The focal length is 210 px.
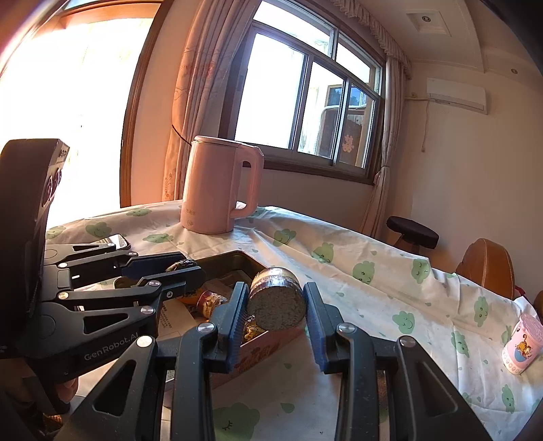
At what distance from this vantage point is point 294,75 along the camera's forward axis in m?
1.25

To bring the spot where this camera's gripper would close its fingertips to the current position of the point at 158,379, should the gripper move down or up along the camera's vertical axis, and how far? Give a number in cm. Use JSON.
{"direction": "down", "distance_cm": 1.7}

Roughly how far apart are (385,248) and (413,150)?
235.3cm

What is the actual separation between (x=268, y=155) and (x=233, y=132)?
0.31 metres

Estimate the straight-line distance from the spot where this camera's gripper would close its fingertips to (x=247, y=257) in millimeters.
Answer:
191

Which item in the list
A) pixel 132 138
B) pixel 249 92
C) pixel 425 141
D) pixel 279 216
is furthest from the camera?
pixel 425 141

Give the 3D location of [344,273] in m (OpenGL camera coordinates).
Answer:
(0.133, -0.075, -0.372)

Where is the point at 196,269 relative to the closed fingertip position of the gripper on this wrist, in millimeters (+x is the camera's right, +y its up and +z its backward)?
(-59, 10, -19)

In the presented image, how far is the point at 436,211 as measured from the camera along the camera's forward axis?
5.986ft

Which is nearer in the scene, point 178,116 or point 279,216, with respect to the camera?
point 279,216

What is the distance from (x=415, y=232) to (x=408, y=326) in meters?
1.77

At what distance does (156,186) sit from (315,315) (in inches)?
44.71

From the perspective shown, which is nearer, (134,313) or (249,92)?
(134,313)

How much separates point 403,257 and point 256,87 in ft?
4.45

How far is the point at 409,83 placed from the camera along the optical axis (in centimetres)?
169.4

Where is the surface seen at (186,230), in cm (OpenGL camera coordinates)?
(-20.4, 0.8, -45.6)

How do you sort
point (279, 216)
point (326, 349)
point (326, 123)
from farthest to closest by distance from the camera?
1. point (326, 123)
2. point (279, 216)
3. point (326, 349)

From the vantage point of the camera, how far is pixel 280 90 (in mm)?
1259

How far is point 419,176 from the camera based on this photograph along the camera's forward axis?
194.4cm

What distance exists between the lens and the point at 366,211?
225.6cm

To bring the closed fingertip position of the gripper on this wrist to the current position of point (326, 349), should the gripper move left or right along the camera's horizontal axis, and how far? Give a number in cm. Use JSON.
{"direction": "right", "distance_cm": 1.9}

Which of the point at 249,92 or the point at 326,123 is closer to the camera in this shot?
the point at 249,92

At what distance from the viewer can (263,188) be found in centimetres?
141.1

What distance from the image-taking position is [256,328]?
198mm

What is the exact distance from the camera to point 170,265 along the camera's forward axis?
0.16m

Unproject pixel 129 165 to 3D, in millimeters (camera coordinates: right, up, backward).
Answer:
(-753, 355, -852)

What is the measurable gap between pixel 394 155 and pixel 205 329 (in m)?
2.71
